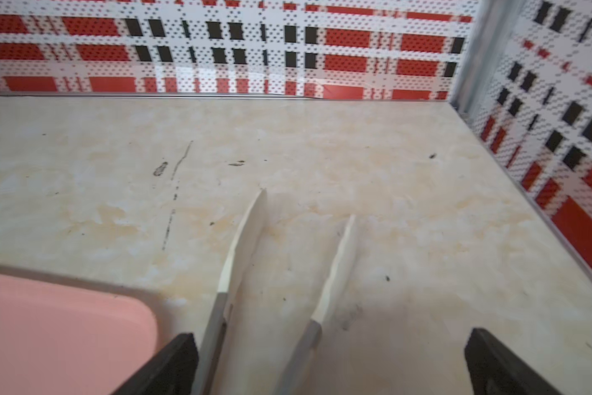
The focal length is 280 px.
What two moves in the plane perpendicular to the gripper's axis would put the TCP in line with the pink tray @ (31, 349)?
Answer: It's 17.4 cm to the left and 6.5 cm down.
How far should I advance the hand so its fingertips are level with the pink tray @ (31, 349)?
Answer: About 4.9 cm along the axis.
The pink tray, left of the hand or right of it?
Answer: That's left.
